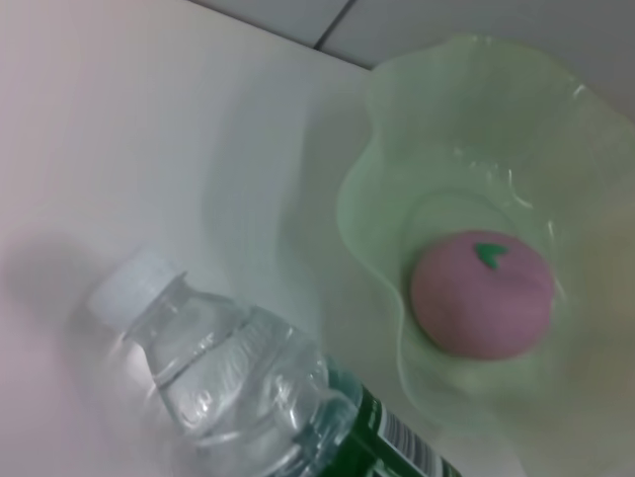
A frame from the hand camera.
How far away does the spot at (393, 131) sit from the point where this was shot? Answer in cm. 31.7 cm from the camera.
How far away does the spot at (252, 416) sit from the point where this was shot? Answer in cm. 21.1 cm from the camera.
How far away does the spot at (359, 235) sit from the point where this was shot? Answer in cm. 31.4 cm from the camera.
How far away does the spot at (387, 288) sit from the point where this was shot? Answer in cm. 30.5 cm from the camera.
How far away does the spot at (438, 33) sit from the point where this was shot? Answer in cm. 32.8 cm from the camera.
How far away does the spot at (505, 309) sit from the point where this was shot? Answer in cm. 27.7 cm from the camera.
